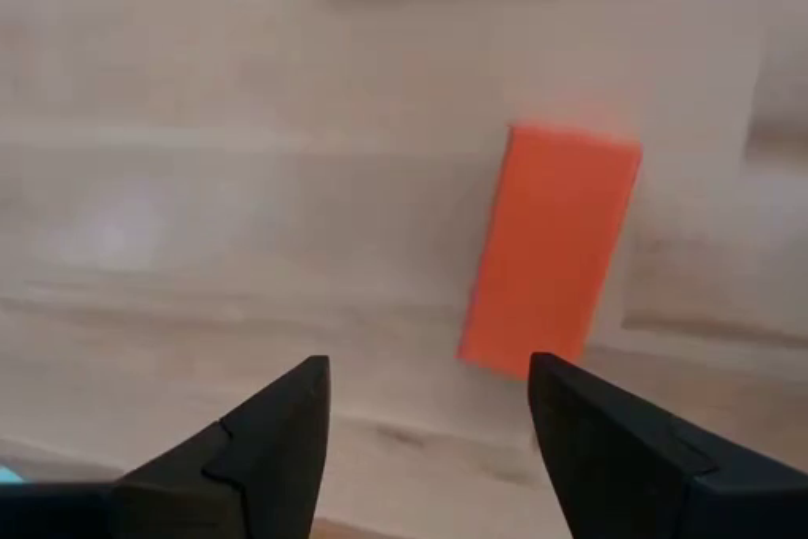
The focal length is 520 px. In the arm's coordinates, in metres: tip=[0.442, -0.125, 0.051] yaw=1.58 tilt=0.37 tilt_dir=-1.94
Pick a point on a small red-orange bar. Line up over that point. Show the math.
Small red-orange bar: pixel (552, 246)
Going straight down, the gripper lands at: (466, 329)
Offset right in the picture ≈ 0.020 m
Offset up in the picture ≈ 0.023 m
Picture right, in the arm's axes = (cos(yaw), sin(yaw)) = (cos(1.58), sin(1.58)) = (-0.009, 1.000)
Picture up, in the arm's axes = (-sin(yaw), cos(yaw)) = (-1.000, -0.009)
Move = offset right * picture right + offset up * picture up = 0.020 * (-0.009, 1.000) + 0.023 * (-1.000, -0.009) = (-0.023, 0.020) m
Goal = tip + move = (0.442, -0.125) + (-0.023, 0.020) = (0.419, -0.105) m
Length of the move = sqrt((-0.023)^2 + 0.020^2) = 0.030 m
Lined up before moving (within 0.02 m)? 0.030 >= 0.02, so no
